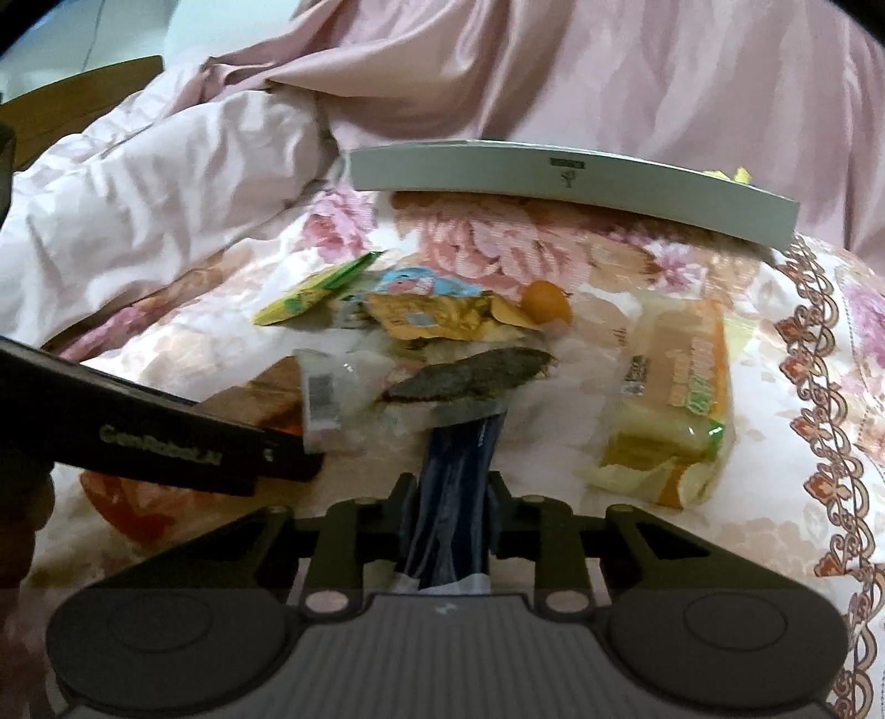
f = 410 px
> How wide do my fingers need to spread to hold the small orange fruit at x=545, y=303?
2.9 cm
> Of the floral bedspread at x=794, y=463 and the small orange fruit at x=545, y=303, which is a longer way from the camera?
the small orange fruit
